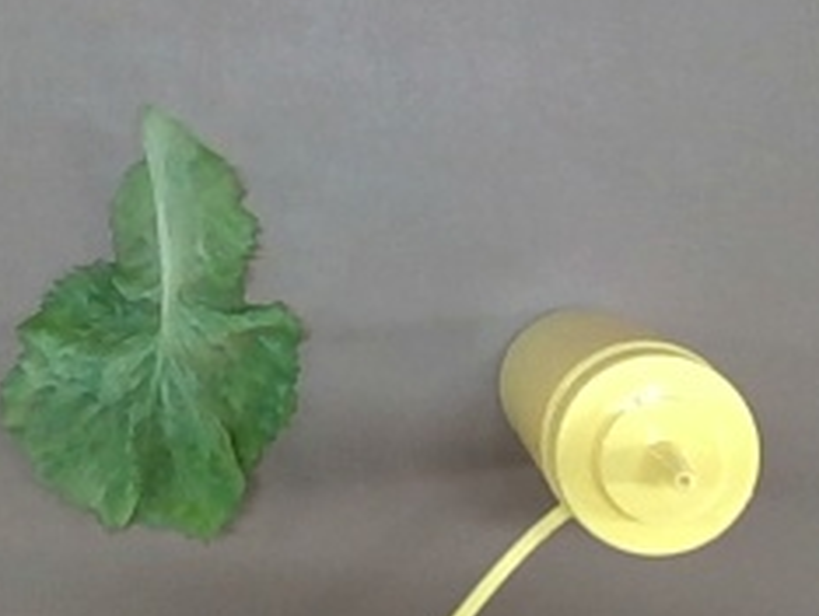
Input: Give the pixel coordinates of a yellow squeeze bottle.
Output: (638, 439)
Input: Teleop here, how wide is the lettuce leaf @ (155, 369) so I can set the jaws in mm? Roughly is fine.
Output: 112mm
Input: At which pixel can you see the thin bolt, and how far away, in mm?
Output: I can't spot any thin bolt.
